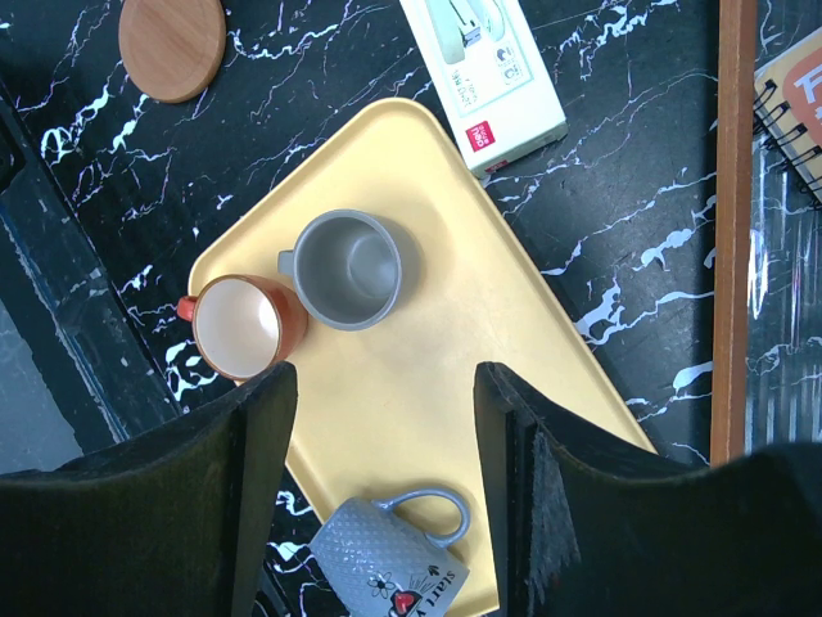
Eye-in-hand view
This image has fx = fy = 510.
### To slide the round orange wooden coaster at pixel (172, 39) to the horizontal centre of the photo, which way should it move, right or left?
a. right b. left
a. right

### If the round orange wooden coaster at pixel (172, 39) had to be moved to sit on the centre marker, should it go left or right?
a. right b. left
a. right

